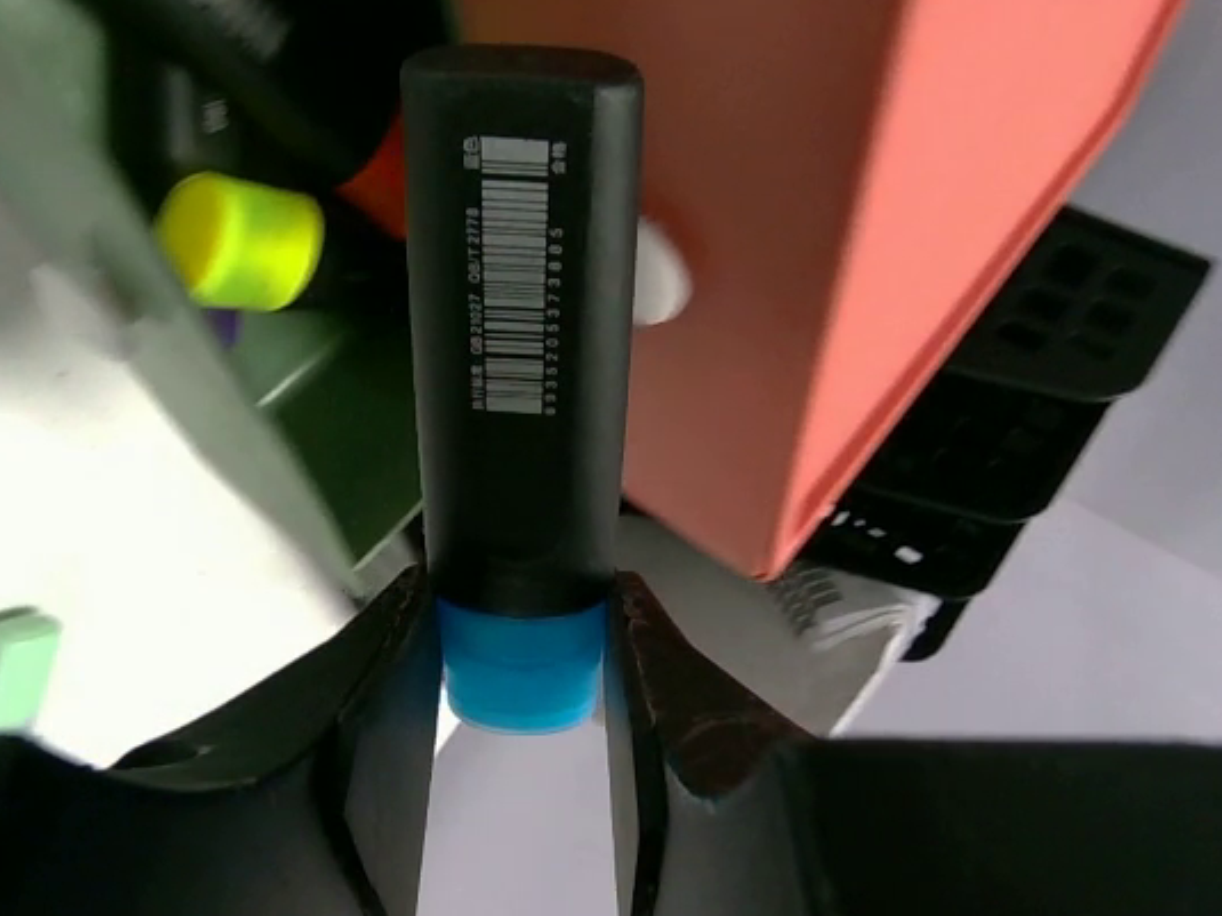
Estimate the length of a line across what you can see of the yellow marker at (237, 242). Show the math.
Real size ≈ 2.6 cm
Opposite edges: (222, 308), (252, 183)
Size in pixels = √((252 − 222)² + (308 − 183)²) = 129 px
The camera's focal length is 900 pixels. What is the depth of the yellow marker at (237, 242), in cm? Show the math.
Depth = focal length × real size ÷ size in pixels = 900 × 2.6 ÷ 129 = 18.1 cm
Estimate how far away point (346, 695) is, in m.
0.09
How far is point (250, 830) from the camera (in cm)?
5.1
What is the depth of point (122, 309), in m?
0.16
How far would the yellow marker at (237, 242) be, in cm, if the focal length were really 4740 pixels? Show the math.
Depth = focal length × real size ÷ size in pixels = 4740 × 2.6 ÷ 129 = 95.5 cm
